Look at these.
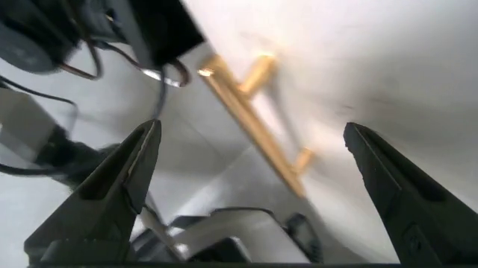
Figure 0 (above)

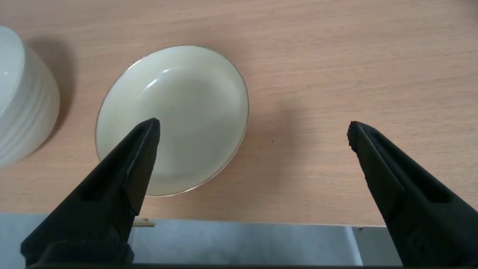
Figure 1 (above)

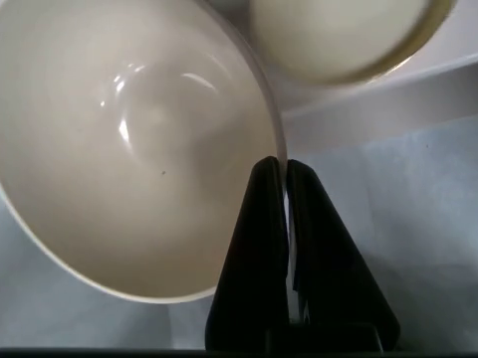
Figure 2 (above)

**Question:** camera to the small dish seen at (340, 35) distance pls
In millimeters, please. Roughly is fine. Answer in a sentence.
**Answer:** The camera sees the small dish seen at (340, 35) at a depth of 270 mm.

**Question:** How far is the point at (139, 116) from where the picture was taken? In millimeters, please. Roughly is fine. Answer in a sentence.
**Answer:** Measured from the camera, the point at (139, 116) is 198 mm away.

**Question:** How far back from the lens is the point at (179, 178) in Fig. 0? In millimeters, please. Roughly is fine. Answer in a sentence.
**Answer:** The depth of the point at (179, 178) in Fig. 0 is 863 mm.

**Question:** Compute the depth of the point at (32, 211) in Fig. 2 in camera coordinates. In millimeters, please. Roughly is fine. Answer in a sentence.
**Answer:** The range from the camera to the point at (32, 211) in Fig. 2 is 172 mm.

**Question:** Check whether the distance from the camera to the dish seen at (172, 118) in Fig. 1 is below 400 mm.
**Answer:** yes

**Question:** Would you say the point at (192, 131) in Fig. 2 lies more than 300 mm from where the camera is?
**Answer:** no

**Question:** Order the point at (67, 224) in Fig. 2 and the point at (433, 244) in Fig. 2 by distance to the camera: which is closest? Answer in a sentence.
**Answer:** Comparing the point at (67, 224) in Fig. 2 with the point at (433, 244) in Fig. 2, the nearer to the camera is the point at (67, 224) in Fig. 2.

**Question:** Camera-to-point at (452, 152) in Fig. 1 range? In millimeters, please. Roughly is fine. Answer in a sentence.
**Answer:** The camera depth at the point at (452, 152) in Fig. 1 is 204 mm.

